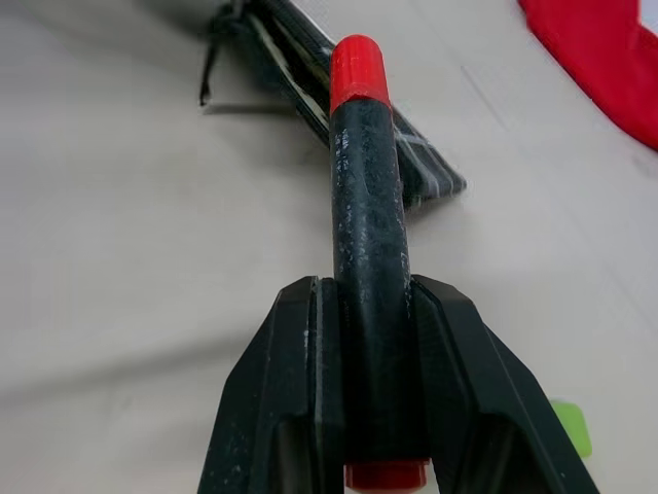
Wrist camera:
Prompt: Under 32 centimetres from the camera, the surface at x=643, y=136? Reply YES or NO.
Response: NO.

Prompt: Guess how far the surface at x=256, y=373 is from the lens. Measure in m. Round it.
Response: 0.06 metres.

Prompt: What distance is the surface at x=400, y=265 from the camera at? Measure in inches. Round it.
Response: 3 inches.

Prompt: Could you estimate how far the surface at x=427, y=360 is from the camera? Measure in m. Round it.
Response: 0.07 metres.

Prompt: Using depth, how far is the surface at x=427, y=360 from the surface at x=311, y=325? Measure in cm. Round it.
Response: 2 centimetres.

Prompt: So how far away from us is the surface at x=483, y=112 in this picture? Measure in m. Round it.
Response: 0.34 metres.

